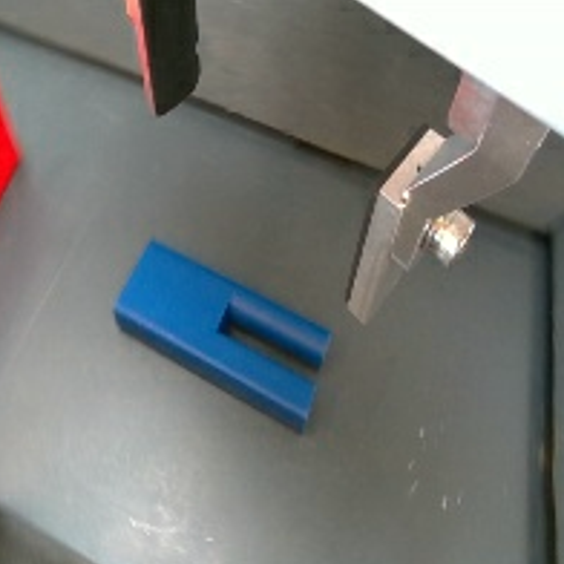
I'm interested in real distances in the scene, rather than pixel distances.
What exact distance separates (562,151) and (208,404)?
0.708 feet

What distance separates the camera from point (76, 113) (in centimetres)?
28.6

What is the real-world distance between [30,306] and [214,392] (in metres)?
0.103

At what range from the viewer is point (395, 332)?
23.9 cm

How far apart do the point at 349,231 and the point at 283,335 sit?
73 mm

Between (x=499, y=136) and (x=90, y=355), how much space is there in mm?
191

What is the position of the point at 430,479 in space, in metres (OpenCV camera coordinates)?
(0.066, 0.066, 0.209)

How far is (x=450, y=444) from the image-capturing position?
217mm

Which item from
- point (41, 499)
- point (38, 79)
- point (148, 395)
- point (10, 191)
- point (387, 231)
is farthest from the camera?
point (38, 79)

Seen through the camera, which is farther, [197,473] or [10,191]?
[10,191]

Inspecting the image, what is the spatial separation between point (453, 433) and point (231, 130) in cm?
18.5

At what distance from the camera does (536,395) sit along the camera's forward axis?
232 mm

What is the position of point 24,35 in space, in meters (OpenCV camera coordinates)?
(-0.190, -0.137, 0.310)

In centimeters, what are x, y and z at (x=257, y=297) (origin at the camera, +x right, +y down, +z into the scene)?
(-1.2, 0.6, 22.3)

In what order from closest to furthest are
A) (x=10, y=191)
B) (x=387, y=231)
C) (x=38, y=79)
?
(x=387, y=231) → (x=10, y=191) → (x=38, y=79)

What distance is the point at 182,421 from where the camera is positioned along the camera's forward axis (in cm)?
20.7

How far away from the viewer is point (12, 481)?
0.187 meters

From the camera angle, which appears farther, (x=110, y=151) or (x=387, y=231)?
(x=110, y=151)

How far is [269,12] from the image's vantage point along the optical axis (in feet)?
0.894

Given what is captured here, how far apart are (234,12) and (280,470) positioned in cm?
20.6

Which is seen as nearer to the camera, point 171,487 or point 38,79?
point 171,487

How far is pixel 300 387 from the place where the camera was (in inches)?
8.04

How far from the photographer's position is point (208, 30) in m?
0.281
